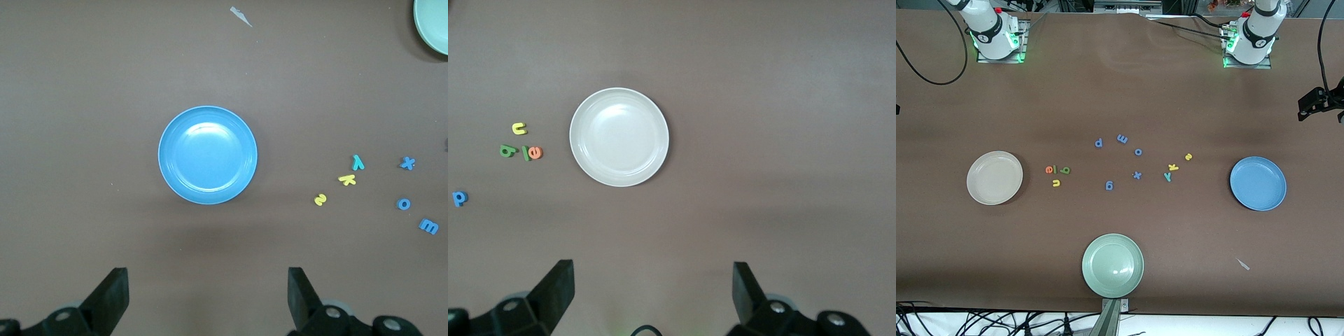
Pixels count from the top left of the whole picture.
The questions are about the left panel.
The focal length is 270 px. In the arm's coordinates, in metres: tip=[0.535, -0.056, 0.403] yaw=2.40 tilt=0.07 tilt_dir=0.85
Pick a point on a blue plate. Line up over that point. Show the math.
Blue plate: at (208, 155)
Where the gripper would land: (220, 170)
Error right in the picture ~ -0.025 m
Error up in the picture ~ 0.032 m
Picture right, in the arm's axes = (cos(yaw), sin(yaw)) = (cos(2.40), sin(2.40)) = (-0.737, 0.675)
Picture up, in the arm's axes = (-sin(yaw), cos(yaw)) = (-0.675, -0.737)
Move = error right * picture right + error up * picture up = -0.025 * (-0.737, 0.675) + 0.032 * (-0.675, -0.737) = (-0.003, -0.040) m
Goal = tip + move = (0.535, -0.056) + (-0.003, -0.040) = (0.532, -0.096) m
Distance to move = sqrt((-0.003)**2 + (-0.040)**2) = 0.040 m
Lined up before moving (within 0.02 m)? 0.040 >= 0.02, so no
